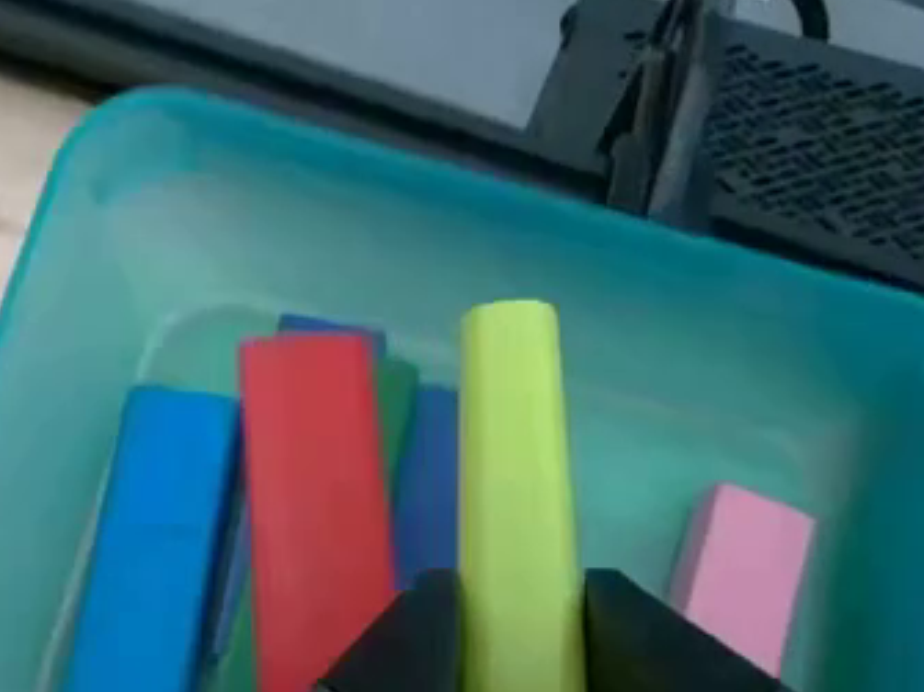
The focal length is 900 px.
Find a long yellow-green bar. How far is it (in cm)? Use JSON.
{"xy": [508, 448], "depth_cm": 11.0}
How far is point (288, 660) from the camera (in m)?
0.156
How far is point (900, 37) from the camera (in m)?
1.349
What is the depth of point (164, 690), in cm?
17.6
